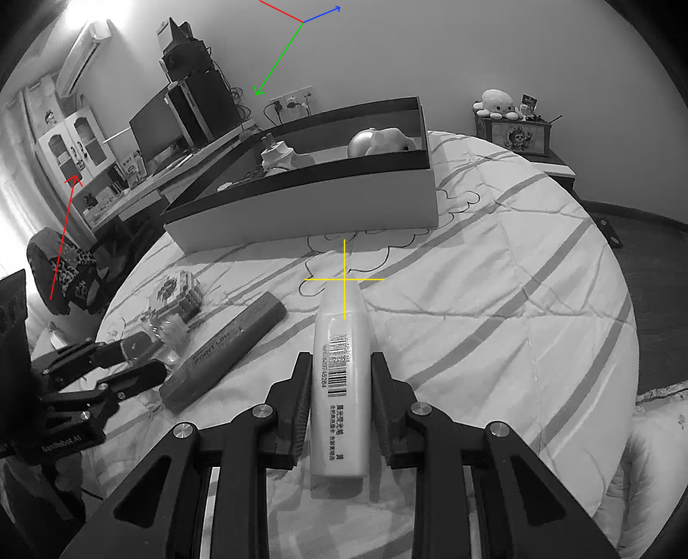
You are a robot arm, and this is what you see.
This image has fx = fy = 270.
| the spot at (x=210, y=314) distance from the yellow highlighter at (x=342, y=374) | 5.2in |
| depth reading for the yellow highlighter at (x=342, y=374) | 4.1in |
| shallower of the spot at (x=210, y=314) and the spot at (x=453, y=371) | the spot at (x=453, y=371) |
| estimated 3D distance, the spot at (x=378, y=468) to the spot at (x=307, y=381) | 1.8in |
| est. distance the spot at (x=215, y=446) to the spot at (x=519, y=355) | 5.0in |
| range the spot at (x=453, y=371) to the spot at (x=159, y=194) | 54.1in |
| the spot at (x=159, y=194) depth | 39.1in |
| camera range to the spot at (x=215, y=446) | 2.6in |
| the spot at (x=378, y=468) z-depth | 3.5in |
